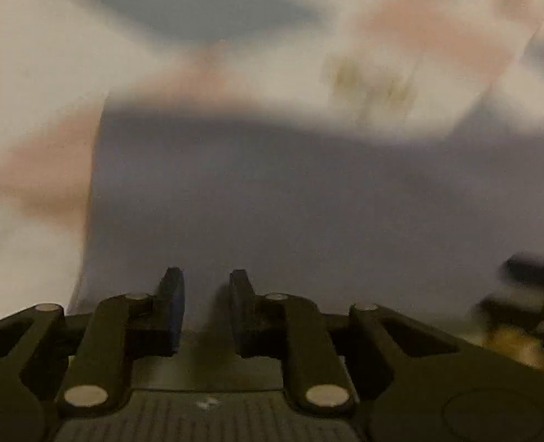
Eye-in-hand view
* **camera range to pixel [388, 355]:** 3.1 inches
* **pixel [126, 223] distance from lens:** 6.4 inches
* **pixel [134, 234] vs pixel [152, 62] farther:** Pixel [152, 62]
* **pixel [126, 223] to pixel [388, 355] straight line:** 4.7 inches
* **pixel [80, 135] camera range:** 6.7 inches
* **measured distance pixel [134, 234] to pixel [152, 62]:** 3.7 inches
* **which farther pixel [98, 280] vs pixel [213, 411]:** Pixel [98, 280]
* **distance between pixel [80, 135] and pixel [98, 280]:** 2.7 inches
